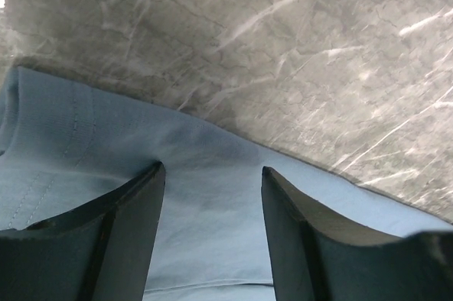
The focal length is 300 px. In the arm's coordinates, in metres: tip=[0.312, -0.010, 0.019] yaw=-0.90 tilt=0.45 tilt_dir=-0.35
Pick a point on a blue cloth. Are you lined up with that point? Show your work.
Blue cloth: at (65, 141)
Spot straight below the gripper: (204, 159)
Gap right in the image ≈ -0.059 m
Gap up in the image ≈ 0.030 m
Image right, in the arm's axes = (cos(yaw), sin(yaw)) = (cos(-0.90), sin(-0.90)) = (0.622, -0.783)
Image up, in the arm's axes = (-sin(yaw), cos(yaw)) = (0.783, 0.622)
Move = gap right × image right + gap up × image up = -0.059 × (0.622, -0.783) + 0.030 × (0.783, 0.622) = (-0.013, 0.065) m
Goal = tip + move = (0.312, -0.010) + (-0.013, 0.065) = (0.299, 0.055) m
Length of the move = √((-0.013)² + 0.065²) = 0.066 m
Lined up (within 0.02 m)? 0.066 ≥ 0.02, so no
